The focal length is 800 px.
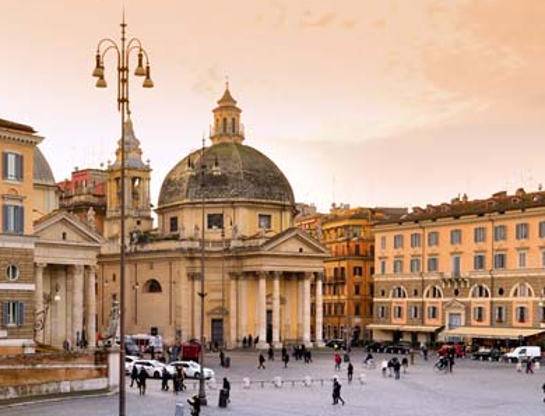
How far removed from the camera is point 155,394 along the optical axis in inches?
1340

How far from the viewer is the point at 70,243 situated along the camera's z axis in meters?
50.9

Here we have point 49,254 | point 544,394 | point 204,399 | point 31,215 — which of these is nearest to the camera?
point 204,399

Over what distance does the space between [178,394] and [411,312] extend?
45.9 meters

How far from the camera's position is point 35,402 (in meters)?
29.0

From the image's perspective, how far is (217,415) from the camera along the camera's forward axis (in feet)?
89.9

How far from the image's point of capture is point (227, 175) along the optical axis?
76030 mm

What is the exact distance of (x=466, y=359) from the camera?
61.3 meters

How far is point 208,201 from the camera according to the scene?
74209 millimetres

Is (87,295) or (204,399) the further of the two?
(87,295)

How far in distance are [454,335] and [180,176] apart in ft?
96.6

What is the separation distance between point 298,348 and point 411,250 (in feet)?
58.9

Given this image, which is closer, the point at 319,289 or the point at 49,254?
the point at 49,254

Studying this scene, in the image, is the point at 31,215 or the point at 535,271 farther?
the point at 535,271

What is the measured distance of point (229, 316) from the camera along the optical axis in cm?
6959

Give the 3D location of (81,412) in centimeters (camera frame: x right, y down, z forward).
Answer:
(-654, 700, 2655)

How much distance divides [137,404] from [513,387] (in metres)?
19.4

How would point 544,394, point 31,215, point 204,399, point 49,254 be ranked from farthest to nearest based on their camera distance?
1. point 49,254
2. point 31,215
3. point 544,394
4. point 204,399

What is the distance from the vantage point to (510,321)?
68.0m

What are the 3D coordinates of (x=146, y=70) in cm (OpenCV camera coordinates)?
(-310, -329, 1990)

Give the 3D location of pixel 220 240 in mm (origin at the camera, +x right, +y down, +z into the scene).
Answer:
(-4784, 3054, 72592)

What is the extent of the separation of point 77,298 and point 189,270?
17513 millimetres

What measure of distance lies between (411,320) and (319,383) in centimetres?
3723
